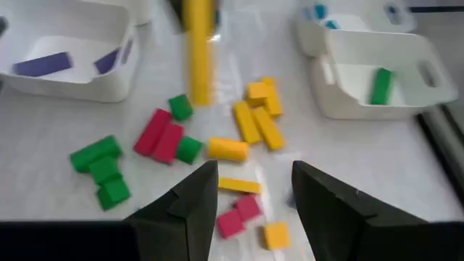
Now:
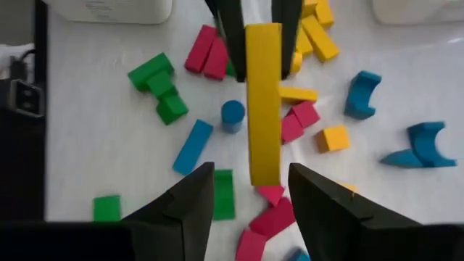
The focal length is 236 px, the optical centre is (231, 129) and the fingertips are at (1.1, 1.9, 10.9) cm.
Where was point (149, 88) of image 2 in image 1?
[91, 172]
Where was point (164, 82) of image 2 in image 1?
[108, 167]
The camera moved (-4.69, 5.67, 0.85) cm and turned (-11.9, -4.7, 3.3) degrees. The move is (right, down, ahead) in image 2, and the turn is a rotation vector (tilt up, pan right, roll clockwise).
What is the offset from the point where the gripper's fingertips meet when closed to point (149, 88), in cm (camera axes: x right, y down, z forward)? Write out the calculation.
In image 1: (91, 172)
Lens distortion: small
Corrected for the turn = (91, 172) rotated by (11.9, 4.7, -3.3) degrees = (119, 129)
Parallax in y = 129 - 88 = 41 px
Pixels from centre = 129 - 129 = 0 px
Depth = (focal length * move down - pixels from centre * move ahead) / parallax = (236 * 5.67 - 0 * 0.85) / 41 = (1338.12 - 0) / 41 = 1338.12 / 41 = 32.6 cm
Right of the camera = (x - centre x) * depth / focal length = (149 - 231) * 32.6 / 236 = -11.3 cm
Down from the camera = (y - centre y) * depth / focal length = (88 - 129) * 32.6 / 236 = -5.7 cm
From the fingertips = (right, down, depth) - fingertips = (-11.3, -5.7, 32.6) - (1.1, 1.9, 10.9) = (-12.4, -7.6, 21.7) cm
Would closing now pinch that exact spot? no
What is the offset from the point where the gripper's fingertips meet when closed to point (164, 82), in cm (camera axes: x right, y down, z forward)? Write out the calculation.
In image 1: (108, 167)
Lens distortion: small
Corrected for the turn = (108, 167) rotated by (11.9, 4.7, -3.3) degrees = (134, 123)
Parallax in y = 123 - 82 = 41 px
Pixels from centre = 123 - 129 = -6 px
Depth = (focal length * move down - pixels from centre * move ahead) / parallax = (236 * 5.67 - (-6) * 0.85) / 41 = (1338.12 - (-5.1)) / 41 = 1343.22 / 41 = 32.8 cm
Right of the camera: about -9.3 cm
Down from the camera: about -6.7 cm
From the fingertips = (right, down, depth) - fingertips = (-9.3, -6.7, 32.8) - (1.1, 1.9, 10.9) = (-10.4, -8.6, 21.9) cm
Would closing now pinch that exact spot? no
